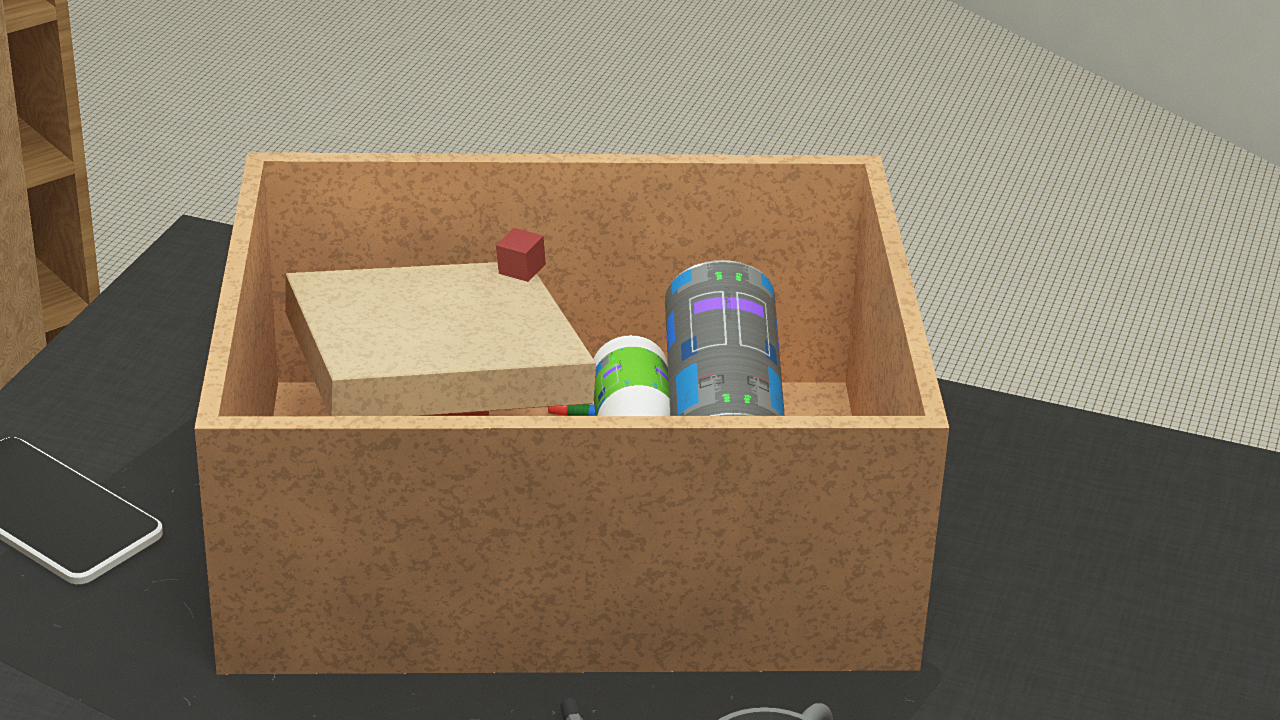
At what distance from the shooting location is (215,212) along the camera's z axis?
11.922 ft

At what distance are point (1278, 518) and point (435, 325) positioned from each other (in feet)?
1.774

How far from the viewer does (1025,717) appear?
4.494 ft

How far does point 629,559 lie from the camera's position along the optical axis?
1.347 m

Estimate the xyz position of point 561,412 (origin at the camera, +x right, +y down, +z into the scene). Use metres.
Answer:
(-0.051, 0.034, 1.592)

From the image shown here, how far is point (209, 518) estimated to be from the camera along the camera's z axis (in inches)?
51.95

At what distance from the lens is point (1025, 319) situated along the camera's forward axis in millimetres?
3450

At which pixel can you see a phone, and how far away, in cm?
[66,516], 148.4 cm

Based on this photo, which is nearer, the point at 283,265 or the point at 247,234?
the point at 247,234

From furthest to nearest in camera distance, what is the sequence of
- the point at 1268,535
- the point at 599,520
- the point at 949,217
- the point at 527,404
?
the point at 949,217, the point at 1268,535, the point at 527,404, the point at 599,520

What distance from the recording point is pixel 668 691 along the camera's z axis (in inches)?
54.30

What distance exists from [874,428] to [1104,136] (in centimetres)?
270.8

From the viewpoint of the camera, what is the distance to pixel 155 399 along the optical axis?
1605mm

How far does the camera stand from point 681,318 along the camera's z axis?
1.431m

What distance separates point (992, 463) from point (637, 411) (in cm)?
27.7

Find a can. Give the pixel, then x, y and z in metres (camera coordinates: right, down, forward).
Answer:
(723, 342), at (0.048, -0.010, 1.406)

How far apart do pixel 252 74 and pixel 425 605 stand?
276.5 cm

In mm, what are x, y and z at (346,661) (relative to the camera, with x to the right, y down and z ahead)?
(-166, 170, 1379)

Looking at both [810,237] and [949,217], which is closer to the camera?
[810,237]
